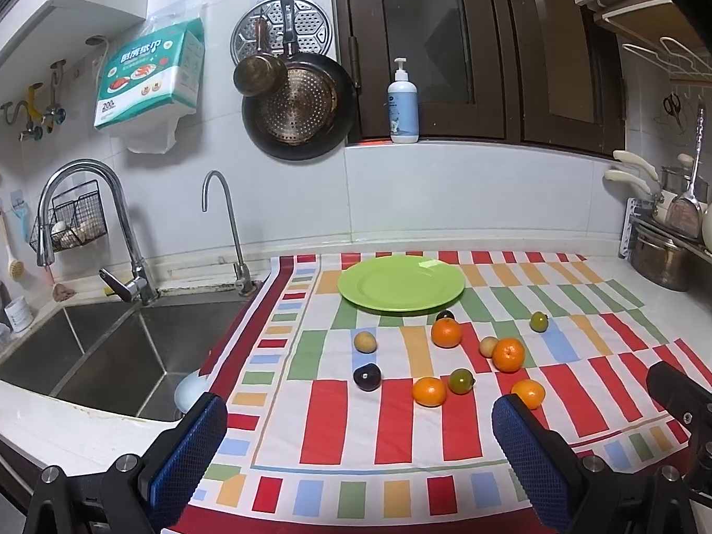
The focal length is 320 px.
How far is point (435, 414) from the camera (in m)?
0.307
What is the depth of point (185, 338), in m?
0.658
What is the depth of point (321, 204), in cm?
64.2
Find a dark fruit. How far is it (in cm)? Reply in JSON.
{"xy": [367, 377], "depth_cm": 33.9}
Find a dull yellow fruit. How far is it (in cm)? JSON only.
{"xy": [486, 346], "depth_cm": 36.9}
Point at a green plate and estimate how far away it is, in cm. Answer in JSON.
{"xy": [384, 283], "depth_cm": 57.0}
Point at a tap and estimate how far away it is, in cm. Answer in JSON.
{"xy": [141, 287], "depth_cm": 60.8}
